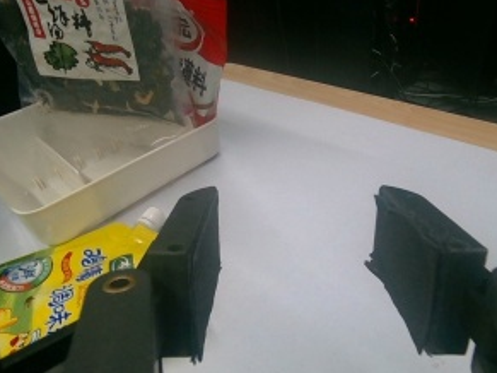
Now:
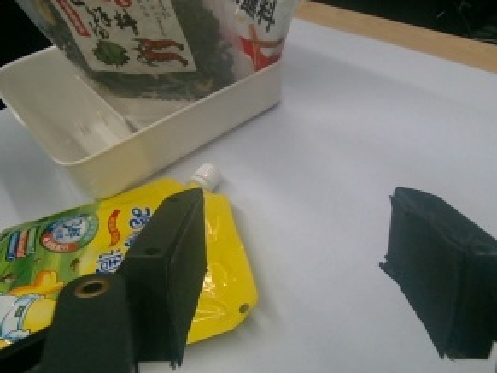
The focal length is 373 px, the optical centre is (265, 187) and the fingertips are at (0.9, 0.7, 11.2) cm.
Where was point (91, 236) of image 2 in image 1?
[45, 276]
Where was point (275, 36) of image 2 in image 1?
[208, 100]
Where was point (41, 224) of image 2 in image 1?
out of view
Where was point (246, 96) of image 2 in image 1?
[187, 149]
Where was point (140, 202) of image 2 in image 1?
[92, 244]
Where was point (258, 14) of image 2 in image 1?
[193, 83]
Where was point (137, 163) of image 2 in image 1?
[90, 210]
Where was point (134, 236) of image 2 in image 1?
[85, 272]
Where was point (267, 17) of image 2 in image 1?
[200, 85]
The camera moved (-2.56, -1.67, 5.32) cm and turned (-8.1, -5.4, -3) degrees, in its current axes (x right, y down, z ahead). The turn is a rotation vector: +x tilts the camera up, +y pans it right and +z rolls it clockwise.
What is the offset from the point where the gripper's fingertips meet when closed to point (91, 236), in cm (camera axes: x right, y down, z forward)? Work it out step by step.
Match in image 1: (45, 276)
Lens distortion: small
With the camera's turn undone = (45, 276) rotated by (8.1, 5.4, 3) degrees = (91, 209)
Disparity in y = 209 − 236 = -27 px
Pixels from centre = 209 − 187 = 22 px
Depth = (focal length × move down − pixels from centre × move ahead) / disparity = (373 × (-1.67) − 22 × 5.32) / (-27) = (-622.91 − 117.04) / (-27) = -739.95 / (-27) = 27.4 cm
Right of the camera = (x − centre x) × depth / focal length = (91 − 265) × 27.4 / 373 = -12.8 cm
Down from the camera = (y − centre y) × depth / focal length = (236 − 187) × 27.4 / 373 = 3.6 cm
From the fingertips = (right, down, depth) − fingertips = (-12.8, 3.6, 27.4) − (0.9, 0.7, 11.2) = (-13.7, 2.9, 16.2) cm
Would the fingertips close on that exact spot? no
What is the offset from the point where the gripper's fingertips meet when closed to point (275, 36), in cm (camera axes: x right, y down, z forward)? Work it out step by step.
Match in image 1: (208, 100)
Lens distortion: small
With the camera's turn undone = (208, 100) rotated by (8.1, 5.4, 3) degrees = (248, 41)
Disparity in x = 248 − 275 = -27 px
Pixels from centre = 248 − 265 = -17 px
Depth = (focal length × move right − pixels from centre × move ahead) / disparity = (373 × (-2.56) − (-17) × 5.32) / (-27) = (-954.88 − (-90.44)) / (-27) = -864.44 / (-27) = 32.0 cm
Right of the camera = (x − centre x) × depth / focal length = (275 − 265) × 32.0 / 373 = 0.9 cm
Down from the camera = (y − centre y) × depth / focal length = (36 − 187) × 32.0 / 373 = -13.0 cm
From the fingertips = (right, down, depth) − fingertips = (0.9, -13.0, 32.0) − (0.9, 0.7, 11.2) = (0.0, -13.7, 20.8) cm
Would the fingertips close on that exact spot? no
